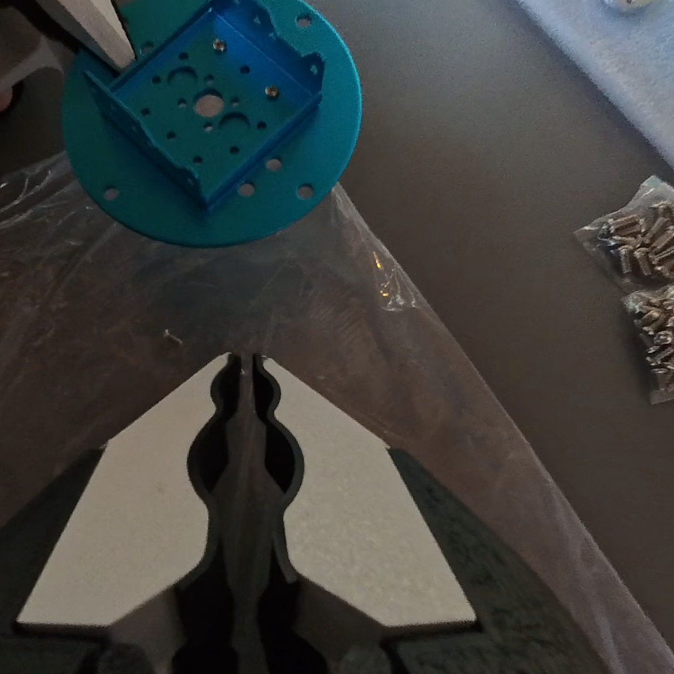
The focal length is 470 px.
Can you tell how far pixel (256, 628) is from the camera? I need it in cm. 12.8 centimeters
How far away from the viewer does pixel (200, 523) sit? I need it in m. 0.072 meters
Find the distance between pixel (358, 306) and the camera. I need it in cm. 17.3 centimeters
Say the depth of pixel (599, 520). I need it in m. 0.160 meters
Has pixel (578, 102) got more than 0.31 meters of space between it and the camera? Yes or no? no
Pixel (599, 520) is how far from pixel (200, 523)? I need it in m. 0.140 meters
